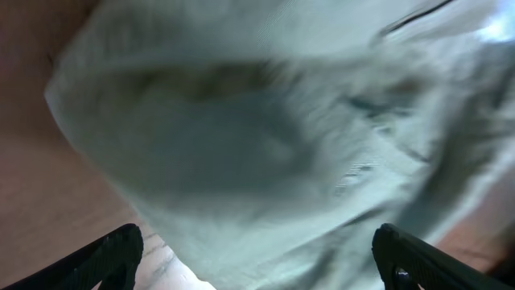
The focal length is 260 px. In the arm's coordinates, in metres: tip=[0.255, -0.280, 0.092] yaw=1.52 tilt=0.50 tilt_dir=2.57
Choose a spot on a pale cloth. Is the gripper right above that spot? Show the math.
Pale cloth: pixel (279, 135)
Going straight down, the gripper lands at: (221, 188)
Error right in the image ≈ 0.040 m
Error up in the image ≈ 0.039 m
Image right, in the arm's axes = (cos(yaw), sin(yaw)) = (cos(1.52), sin(1.52)) = (0.051, 0.999)
Image up, in the arm's axes = (-sin(yaw), cos(yaw)) = (-0.999, 0.051)
Move = error right * image right + error up * image up = 0.040 * (0.051, 0.999) + 0.039 * (-0.999, 0.051) = (-0.037, 0.042) m
Goal = tip + move = (0.255, -0.280) + (-0.037, 0.042) = (0.218, -0.238) m
Distance to move = sqrt((-0.037)^2 + 0.042^2) = 0.056 m
Lined up (within 0.02 m)? 0.056 >= 0.02, so no
